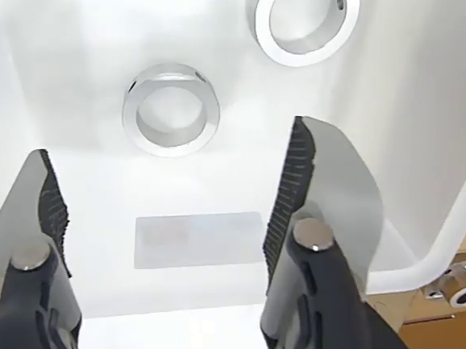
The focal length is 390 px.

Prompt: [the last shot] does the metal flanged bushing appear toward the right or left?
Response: Left.

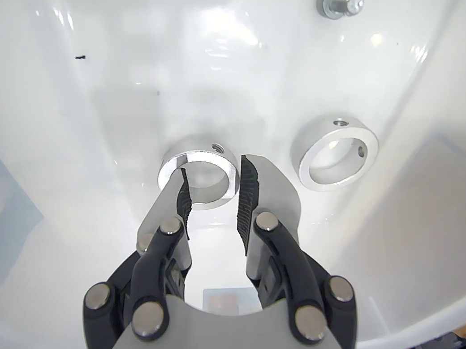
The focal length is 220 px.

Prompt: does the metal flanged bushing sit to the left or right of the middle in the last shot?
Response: Right.

